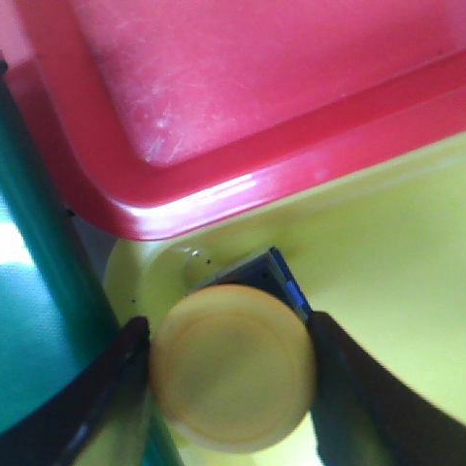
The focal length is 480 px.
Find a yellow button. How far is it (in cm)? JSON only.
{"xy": [232, 361], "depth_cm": 10.2}
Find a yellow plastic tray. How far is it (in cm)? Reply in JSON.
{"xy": [416, 248], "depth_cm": 18.6}
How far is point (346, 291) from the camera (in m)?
0.193
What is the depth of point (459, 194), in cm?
18.1
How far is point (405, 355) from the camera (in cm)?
19.5
